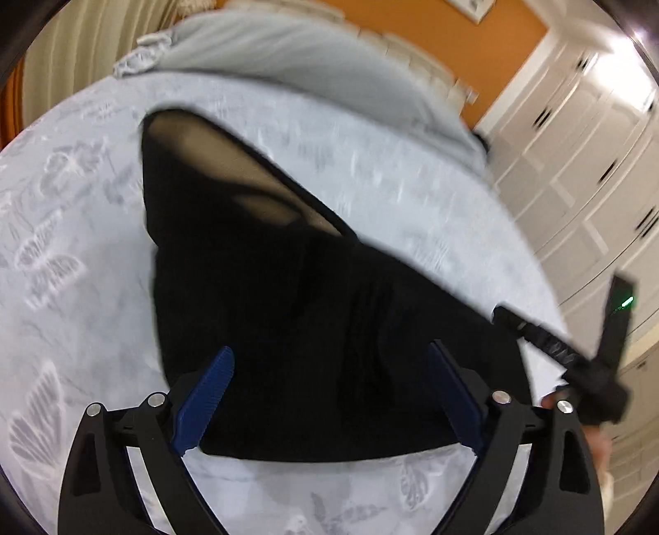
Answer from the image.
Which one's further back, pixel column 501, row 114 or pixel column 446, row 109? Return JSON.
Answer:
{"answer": "pixel column 501, row 114"}
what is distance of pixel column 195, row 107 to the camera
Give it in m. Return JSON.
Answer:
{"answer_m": 0.388}
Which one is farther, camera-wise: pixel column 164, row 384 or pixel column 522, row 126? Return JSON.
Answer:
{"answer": "pixel column 522, row 126"}
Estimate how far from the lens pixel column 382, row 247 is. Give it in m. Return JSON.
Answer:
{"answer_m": 0.352}
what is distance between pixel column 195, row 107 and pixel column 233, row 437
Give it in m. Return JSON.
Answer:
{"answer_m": 0.567}
